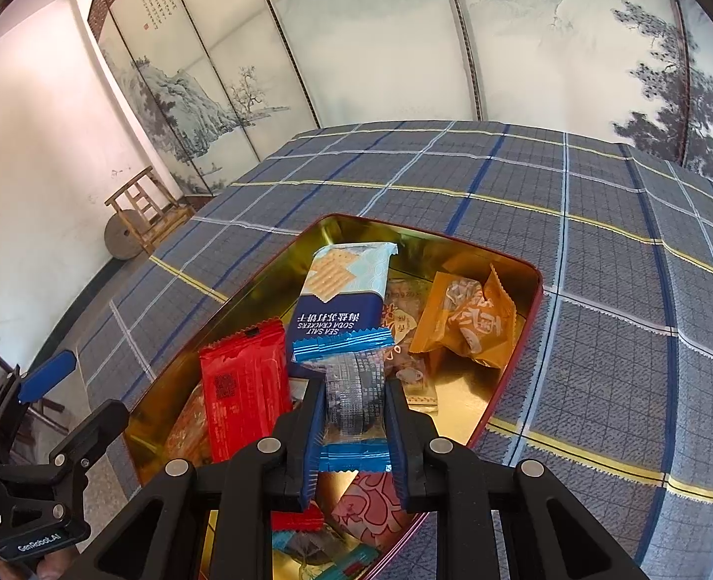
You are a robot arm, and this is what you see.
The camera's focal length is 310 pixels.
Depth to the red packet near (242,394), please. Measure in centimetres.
Around 14.5 cm.
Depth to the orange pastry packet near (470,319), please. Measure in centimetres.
Around 15.9 cm.
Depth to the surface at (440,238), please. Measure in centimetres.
Around 19.0 cm.
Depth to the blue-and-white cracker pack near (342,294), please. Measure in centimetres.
Around 19.0 cm.
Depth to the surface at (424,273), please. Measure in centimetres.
Around 22.3 cm.
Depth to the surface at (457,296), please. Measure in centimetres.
Around 17.8 cm.
